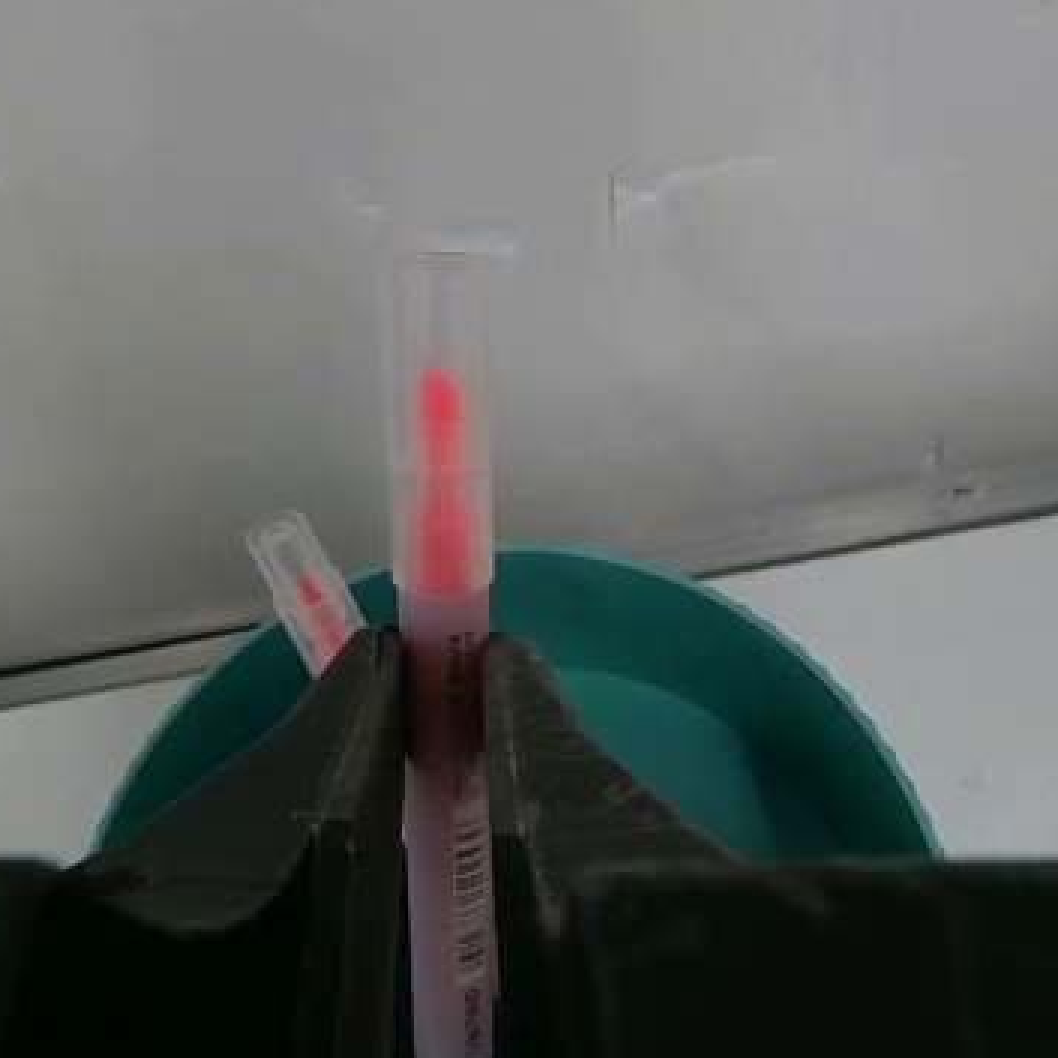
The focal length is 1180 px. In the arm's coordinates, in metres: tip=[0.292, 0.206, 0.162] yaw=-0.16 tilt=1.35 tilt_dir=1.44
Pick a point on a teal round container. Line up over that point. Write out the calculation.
Teal round container: at (684, 684)
Where the gripper would land: (450, 657)
Gap right in the picture ≈ 0.033 m
Gap up in the picture ≈ 0.027 m (as if seen from straight overhead; perspective puts the point's pixel below the landing spot)
Picture right, in the arm's axes = (cos(yaw), sin(yaw)) = (cos(-0.16), sin(-0.16)) = (0.987, -0.159)
Picture up, in the arm's axes = (-sin(yaw), cos(yaw)) = (0.159, 0.987)
Move = gap right × picture right + gap up × picture up = 0.033 × (0.987, -0.159) + 0.027 × (0.159, 0.987) = (0.037, 0.021) m
Goal = tip + move = (0.292, 0.206) + (0.037, 0.021) = (0.329, 0.227) m
Distance to move = √(0.037² + 0.021²) = 0.043 m
Lined up to begin with (within 0.02 m)? 0.043 ≥ 0.02, so no
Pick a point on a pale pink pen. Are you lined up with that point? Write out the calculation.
Pale pink pen: at (439, 334)
Where the gripper would land: (450, 657)
Gap right in the picture ≈ 0.003 m
Gap up in the picture ≈ 0.026 m
Picture right, in the arm's axes = (cos(yaw), sin(yaw)) = (cos(-0.16), sin(-0.16)) = (0.987, -0.159)
Picture up, in the arm's axes = (-sin(yaw), cos(yaw)) = (0.159, 0.987)
Move = gap right × picture right + gap up × picture up = 0.003 × (0.987, -0.159) + 0.026 × (0.159, 0.987) = (0.007, 0.025) m
Goal = tip + move = (0.292, 0.206) + (0.007, 0.025) = (0.299, 0.231) m
Distance to move = √(0.007² + 0.025²) = 0.026 m
Lined up (within 0.02 m)? 0.026 ≥ 0.02, so no
